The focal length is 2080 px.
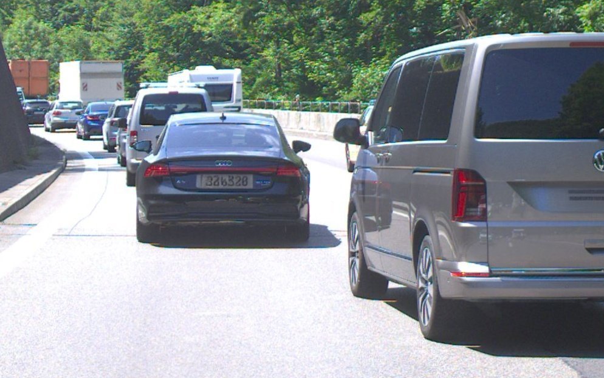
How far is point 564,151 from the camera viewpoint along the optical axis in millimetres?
12004

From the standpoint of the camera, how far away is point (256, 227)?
853 inches

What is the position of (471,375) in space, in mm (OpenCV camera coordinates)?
(943, 1027, 11632)

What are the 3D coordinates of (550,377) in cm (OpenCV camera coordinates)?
(139, 105, 1171)

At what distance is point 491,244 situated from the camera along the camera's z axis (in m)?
12.0

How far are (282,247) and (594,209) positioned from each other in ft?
32.0

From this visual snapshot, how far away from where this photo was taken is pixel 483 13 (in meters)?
72.1

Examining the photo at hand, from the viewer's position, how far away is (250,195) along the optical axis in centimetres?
2116

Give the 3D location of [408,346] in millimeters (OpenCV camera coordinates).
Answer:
(660, 971, 13025)

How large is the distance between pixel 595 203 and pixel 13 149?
29479mm

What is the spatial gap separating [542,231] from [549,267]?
21 cm

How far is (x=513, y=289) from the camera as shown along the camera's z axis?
39.2 feet

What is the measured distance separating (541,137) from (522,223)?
1.86 feet

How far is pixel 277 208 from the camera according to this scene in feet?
69.6

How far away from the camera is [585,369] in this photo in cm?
1203

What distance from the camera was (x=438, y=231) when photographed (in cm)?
1268
